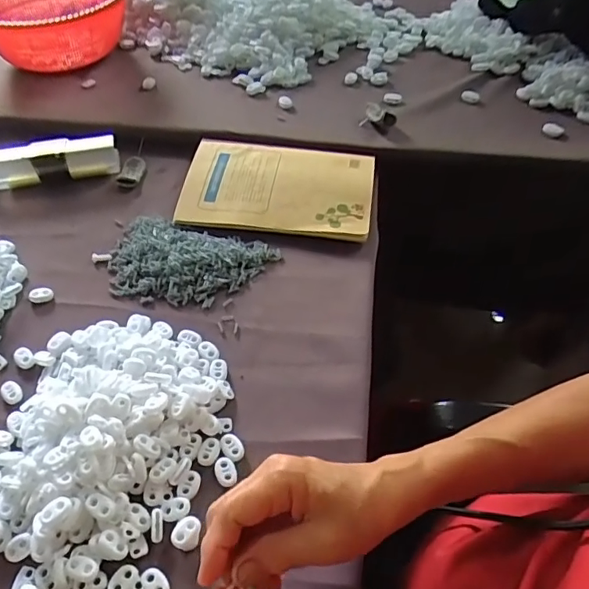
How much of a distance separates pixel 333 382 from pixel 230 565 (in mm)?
198

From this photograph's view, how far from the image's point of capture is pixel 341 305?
20.04 inches

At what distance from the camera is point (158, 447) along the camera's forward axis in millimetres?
372

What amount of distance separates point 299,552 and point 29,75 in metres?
0.794

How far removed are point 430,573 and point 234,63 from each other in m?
0.700

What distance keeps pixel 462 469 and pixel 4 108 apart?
0.747 m

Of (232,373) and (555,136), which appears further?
(555,136)

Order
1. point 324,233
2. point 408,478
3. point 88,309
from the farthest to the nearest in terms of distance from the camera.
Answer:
point 324,233
point 88,309
point 408,478

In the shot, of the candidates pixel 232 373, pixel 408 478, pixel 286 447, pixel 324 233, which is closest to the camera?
pixel 408 478

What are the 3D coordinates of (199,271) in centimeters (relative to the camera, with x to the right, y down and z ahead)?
(-9.4, -2.2, 51.0)

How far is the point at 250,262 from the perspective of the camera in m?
0.528

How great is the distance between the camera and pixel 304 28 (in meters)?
0.806

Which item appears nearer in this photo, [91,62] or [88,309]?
[88,309]

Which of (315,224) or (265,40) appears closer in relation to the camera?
(315,224)

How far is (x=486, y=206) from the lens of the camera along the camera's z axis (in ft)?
2.134

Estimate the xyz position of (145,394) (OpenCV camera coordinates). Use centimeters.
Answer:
(-11.7, 7.9, 39.6)

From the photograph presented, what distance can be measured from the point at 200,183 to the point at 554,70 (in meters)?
0.506

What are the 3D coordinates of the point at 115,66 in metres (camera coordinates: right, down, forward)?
(-0.274, -0.345, 0.800)

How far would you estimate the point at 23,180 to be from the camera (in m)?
0.603

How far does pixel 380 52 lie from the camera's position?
808mm

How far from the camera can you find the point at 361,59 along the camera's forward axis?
79.7 centimetres

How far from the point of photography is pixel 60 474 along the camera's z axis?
34.4 centimetres

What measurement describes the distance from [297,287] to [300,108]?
29.8 cm
